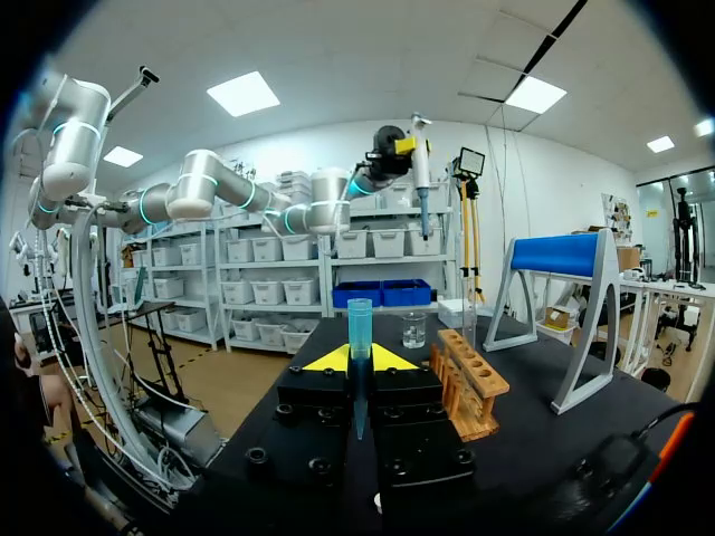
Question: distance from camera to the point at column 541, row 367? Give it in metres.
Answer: 0.346 m.

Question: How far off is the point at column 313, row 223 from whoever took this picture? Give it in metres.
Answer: 0.586 m from the camera.

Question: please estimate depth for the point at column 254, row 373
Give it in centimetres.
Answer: 174.3 cm from the camera.

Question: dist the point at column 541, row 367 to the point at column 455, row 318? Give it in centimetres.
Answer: About 35.1 cm apart.

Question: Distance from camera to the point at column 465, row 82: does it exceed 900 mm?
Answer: yes

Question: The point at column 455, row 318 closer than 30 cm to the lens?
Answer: no

